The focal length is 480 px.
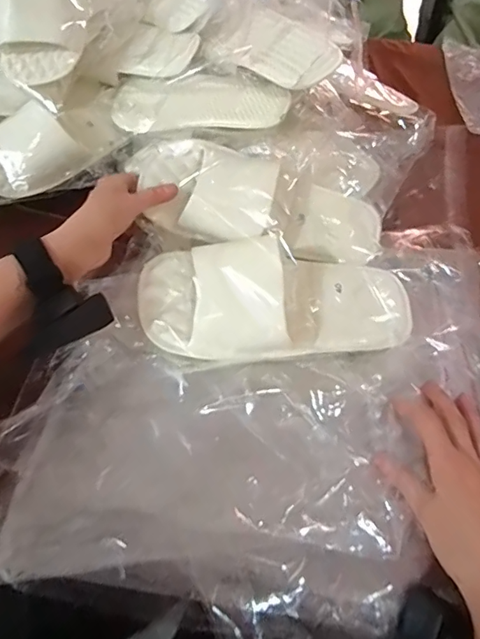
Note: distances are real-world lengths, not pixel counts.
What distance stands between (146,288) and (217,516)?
0.710 feet

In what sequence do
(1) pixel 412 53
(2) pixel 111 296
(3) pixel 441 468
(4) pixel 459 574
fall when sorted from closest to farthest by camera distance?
(4) pixel 459 574, (3) pixel 441 468, (2) pixel 111 296, (1) pixel 412 53

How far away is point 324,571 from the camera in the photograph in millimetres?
371

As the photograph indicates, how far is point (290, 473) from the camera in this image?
39.6 centimetres

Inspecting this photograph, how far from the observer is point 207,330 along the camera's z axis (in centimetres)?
45.0

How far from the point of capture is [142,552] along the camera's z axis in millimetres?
374

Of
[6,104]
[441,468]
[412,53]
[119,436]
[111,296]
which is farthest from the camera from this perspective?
[412,53]

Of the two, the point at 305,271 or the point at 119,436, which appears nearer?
the point at 119,436

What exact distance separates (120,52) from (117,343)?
1.314ft

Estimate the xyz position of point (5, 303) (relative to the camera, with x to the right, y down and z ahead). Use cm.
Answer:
(-18.7, -1.7, 39.1)

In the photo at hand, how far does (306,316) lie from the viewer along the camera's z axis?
48.6 cm

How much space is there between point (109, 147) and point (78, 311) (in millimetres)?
282

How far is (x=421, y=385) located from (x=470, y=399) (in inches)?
1.80

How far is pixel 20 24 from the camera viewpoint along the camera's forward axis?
1.694 feet

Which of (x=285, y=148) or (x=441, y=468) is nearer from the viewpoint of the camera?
(x=441, y=468)

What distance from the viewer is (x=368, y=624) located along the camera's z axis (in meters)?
0.377

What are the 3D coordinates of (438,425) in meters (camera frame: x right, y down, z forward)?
(0.163, 0.081, 0.417)

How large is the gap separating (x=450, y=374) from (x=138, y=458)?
0.291 meters

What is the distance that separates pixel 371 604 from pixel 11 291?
35.1 centimetres

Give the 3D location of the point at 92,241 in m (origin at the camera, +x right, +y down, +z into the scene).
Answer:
(-0.136, -0.076, 0.436)

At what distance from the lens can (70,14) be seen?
0.523 m

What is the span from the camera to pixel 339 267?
1.646 ft
